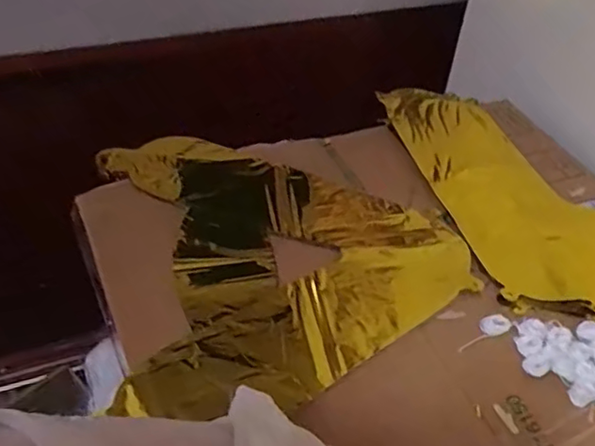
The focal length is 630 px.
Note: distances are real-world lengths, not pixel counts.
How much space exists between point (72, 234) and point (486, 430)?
0.43 meters

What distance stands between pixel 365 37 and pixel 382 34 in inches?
1.36

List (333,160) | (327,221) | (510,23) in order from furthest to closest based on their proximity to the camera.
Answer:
(510,23) → (333,160) → (327,221)

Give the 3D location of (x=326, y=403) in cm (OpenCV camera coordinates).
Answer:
(2.3, 14.6, 51.0)

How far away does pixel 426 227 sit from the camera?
651mm

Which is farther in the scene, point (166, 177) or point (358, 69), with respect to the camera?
point (358, 69)

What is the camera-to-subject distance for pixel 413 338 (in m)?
0.56

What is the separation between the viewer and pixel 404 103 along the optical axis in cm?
82.2

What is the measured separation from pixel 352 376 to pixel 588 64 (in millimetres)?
746

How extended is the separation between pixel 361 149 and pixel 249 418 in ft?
1.54

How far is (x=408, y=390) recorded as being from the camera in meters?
0.52

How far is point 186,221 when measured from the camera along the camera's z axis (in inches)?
25.88

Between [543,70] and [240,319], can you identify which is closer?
[240,319]

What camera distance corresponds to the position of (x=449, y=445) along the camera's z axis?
1.597ft

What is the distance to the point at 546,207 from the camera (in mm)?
721

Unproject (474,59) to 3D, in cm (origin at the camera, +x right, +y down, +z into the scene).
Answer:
(30.1, -27.9, 107.4)

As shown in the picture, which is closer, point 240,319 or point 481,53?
point 240,319

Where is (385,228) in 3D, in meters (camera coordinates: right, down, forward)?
(0.090, 0.005, 0.644)

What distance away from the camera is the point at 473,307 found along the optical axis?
58.4 cm

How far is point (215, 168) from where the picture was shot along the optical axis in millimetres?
701

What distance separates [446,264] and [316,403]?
197 millimetres

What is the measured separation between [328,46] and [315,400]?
70.4 cm

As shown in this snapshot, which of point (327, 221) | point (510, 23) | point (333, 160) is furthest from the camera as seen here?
point (510, 23)
